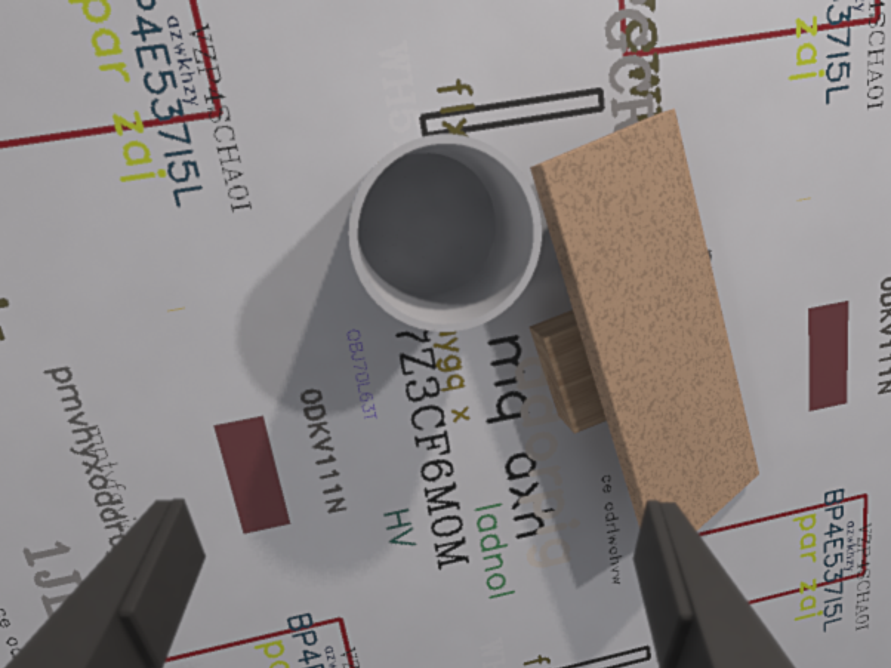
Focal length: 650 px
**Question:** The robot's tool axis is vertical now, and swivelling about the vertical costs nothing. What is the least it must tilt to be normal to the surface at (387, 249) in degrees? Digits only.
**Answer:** 0

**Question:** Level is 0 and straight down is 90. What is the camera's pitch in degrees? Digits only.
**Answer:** 75

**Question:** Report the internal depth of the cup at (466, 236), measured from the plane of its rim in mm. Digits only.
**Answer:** 57

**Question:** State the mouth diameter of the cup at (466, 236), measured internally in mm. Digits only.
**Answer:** 57

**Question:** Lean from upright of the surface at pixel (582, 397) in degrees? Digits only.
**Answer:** 90

